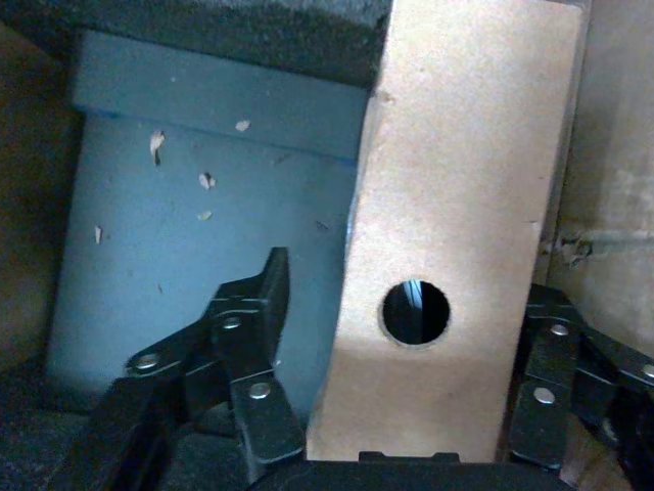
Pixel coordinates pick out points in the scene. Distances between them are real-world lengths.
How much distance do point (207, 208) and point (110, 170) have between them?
5.6 cm

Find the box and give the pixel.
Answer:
[457,205]

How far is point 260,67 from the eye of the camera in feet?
0.793

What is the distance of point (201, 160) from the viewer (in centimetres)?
25.3

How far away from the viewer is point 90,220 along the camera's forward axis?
0.840ft

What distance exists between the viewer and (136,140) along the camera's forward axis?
252mm

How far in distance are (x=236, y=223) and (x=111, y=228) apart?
0.225ft

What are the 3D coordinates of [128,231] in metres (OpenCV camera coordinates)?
(-0.110, -0.008, 0.256)

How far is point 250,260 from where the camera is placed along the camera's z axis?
25.8 cm

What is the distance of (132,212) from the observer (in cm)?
25.5

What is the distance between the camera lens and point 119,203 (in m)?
0.255

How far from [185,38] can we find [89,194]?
0.101 metres

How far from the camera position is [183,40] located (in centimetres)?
22.9

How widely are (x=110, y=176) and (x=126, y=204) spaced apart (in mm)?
17

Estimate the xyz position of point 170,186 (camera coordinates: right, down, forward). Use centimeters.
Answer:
(-8.6, -3.2, 25.4)
